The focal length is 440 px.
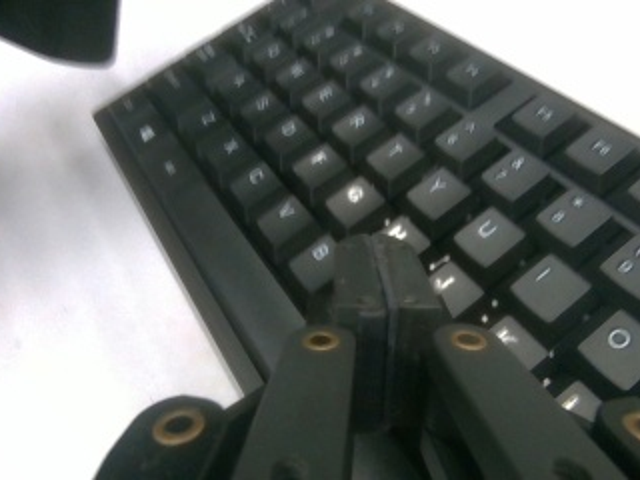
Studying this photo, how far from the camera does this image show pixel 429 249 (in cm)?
11.4

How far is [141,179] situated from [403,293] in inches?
4.77

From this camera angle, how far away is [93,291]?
0.158 meters

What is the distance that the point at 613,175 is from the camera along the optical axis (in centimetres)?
11.2

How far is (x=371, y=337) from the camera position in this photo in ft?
0.237

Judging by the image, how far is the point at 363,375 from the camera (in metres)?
0.073

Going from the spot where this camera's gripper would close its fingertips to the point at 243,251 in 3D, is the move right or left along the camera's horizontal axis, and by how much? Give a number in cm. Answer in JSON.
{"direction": "left", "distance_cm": 3.5}

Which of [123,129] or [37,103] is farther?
[37,103]

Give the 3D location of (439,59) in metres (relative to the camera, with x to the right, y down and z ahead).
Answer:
(0.041, -0.062, 0.148)

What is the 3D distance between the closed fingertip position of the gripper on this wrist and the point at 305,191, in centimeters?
3.6

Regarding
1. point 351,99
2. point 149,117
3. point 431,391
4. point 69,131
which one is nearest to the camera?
point 431,391

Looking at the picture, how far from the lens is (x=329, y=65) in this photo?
6.37 inches

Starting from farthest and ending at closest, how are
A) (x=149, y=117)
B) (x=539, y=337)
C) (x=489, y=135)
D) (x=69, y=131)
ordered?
(x=69, y=131) > (x=149, y=117) > (x=489, y=135) > (x=539, y=337)

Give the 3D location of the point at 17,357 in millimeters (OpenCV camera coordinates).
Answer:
(-103, 40, 150)

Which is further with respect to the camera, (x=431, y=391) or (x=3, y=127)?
(x=3, y=127)

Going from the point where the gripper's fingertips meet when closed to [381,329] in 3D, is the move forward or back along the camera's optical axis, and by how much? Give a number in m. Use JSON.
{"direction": "back", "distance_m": 0.040}

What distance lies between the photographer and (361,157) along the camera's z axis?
13.8 cm

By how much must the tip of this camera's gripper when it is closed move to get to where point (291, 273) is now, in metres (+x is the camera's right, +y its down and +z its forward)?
(-0.020, 0.003, 0.009)

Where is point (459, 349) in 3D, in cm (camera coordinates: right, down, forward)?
(2.1, 1.6, 6.4)

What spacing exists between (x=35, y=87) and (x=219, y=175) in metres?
0.162

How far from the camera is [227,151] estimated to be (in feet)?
0.498

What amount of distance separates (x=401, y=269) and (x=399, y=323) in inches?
0.57

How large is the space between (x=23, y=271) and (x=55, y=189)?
0.131 feet

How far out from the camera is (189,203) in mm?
145

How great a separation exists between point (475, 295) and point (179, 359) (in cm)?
9.1

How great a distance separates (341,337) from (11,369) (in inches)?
5.40

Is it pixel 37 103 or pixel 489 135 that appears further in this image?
pixel 37 103
